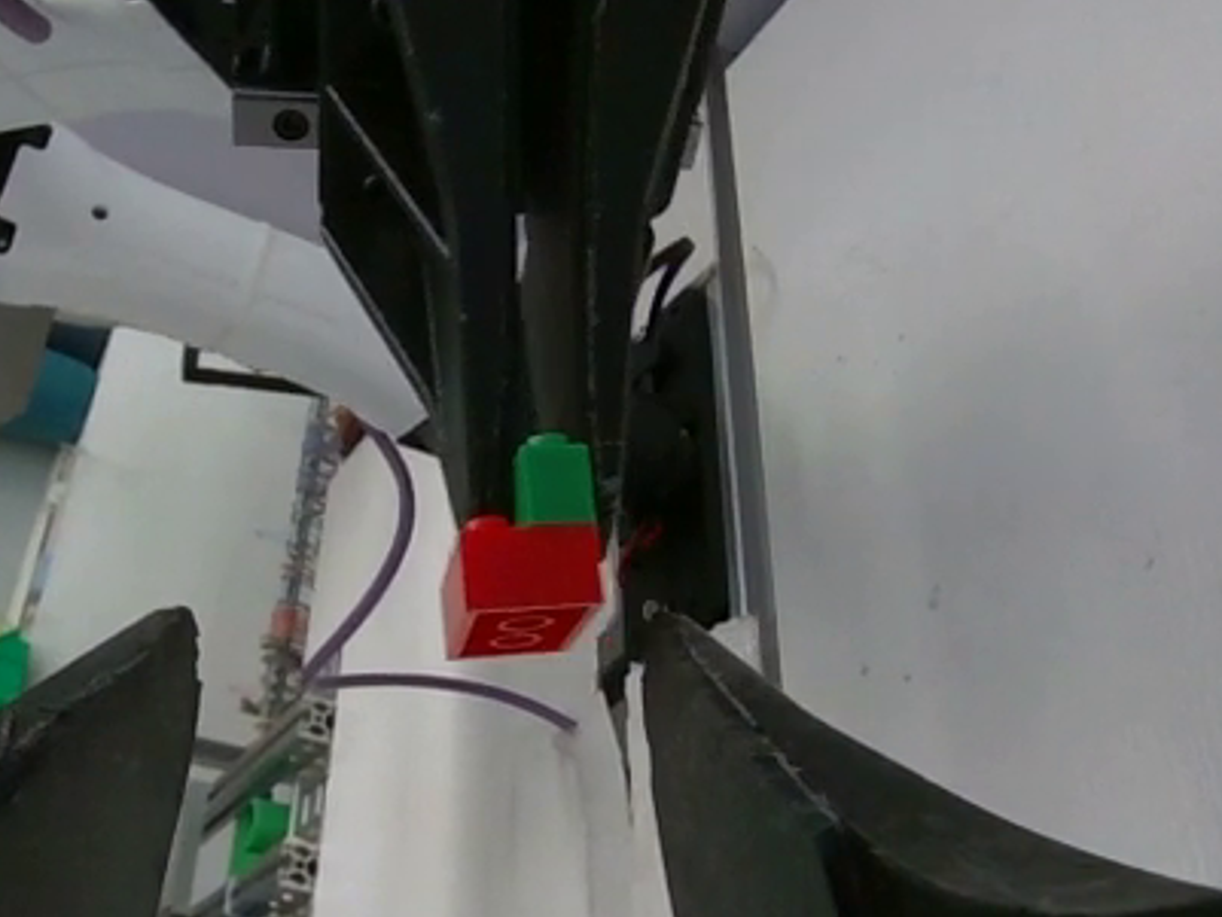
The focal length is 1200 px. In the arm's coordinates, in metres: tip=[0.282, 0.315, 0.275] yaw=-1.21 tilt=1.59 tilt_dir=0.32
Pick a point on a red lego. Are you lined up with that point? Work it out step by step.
Red lego: at (519, 583)
Going straight down, the gripper lands at: (463, 647)
Error right in the picture ≈ 0.019 m
Error up in the picture ≈ -0.004 m
Picture right, in the arm's axes = (cos(yaw), sin(yaw)) = (cos(-1.21), sin(-1.21)) = (0.353, -0.936)
Picture up, in the arm's axes = (-sin(yaw), cos(yaw)) = (0.936, 0.353)
Move = error right × picture right + error up × picture up = 0.019 × (0.353, -0.936) + (-0.004) × (0.936, 0.353) = (0.003, -0.019) m
Goal = tip + move = (0.282, 0.315) + (0.003, -0.019) = (0.285, 0.296) m
Length of the move = √(0.003² + (-0.019)²) = 0.019 m
Lined up (within 0.02 m)? 0.019 < 0.02, so yes
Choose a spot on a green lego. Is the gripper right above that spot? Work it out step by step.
Green lego: at (553, 467)
Going straight down, the gripper lands at: (463, 647)
Error right in the picture ≈ 0.025 m
Error up in the picture ≈ 0.010 m
Picture right, in the arm's axes = (cos(yaw), sin(yaw)) = (cos(-1.21), sin(-1.21)) = (0.353, -0.936)
Picture up, in the arm's axes = (-sin(yaw), cos(yaw)) = (0.936, 0.353)
Move = error right × picture right + error up × picture up = 0.025 × (0.353, -0.936) + 0.010 × (0.936, 0.353) = (0.018, -0.020) m
Goal = tip + move = (0.282, 0.315) + (0.018, -0.020) = (0.300, 0.295) m
Length of the move = √(0.018² + (-0.020)²) = 0.027 m
Lined up (within 0.02 m)? 0.027 ≥ 0.02, so no
